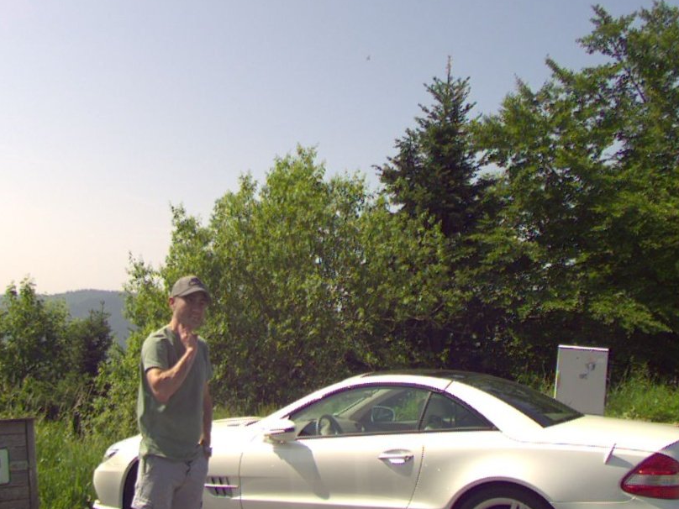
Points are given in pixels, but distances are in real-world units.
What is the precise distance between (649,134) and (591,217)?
86.2 inches

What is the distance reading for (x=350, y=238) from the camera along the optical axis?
21125mm

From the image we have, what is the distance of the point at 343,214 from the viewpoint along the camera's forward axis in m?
19.2

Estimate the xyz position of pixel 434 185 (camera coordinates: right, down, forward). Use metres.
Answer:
(2.24, -1.59, 21.19)

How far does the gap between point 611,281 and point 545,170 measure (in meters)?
2.83

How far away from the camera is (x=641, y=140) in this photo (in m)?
20.2

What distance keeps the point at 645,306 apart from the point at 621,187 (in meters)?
2.49

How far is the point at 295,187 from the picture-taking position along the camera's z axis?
716 inches

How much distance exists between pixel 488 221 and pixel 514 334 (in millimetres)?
5738

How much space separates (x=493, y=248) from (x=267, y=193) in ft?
18.5

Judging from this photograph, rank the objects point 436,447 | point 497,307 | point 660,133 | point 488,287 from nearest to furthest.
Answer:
point 436,447 < point 660,133 < point 488,287 < point 497,307

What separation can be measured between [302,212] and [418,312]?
443cm

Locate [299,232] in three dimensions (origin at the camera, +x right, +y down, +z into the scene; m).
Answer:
(-0.89, -0.46, 18.27)

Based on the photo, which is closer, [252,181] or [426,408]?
[426,408]

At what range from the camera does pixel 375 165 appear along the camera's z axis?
74.1 feet

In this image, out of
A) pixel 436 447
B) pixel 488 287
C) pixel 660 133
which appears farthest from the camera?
pixel 488 287

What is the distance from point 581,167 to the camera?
18.8 metres

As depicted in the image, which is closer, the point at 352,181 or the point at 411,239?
the point at 411,239

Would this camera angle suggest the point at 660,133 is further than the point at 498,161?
No

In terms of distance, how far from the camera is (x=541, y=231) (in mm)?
22729

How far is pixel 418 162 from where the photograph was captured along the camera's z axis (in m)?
21.7

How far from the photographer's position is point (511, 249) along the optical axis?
19506 mm

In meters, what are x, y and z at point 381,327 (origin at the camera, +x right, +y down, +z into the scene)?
(0.97, 1.70, 20.40)
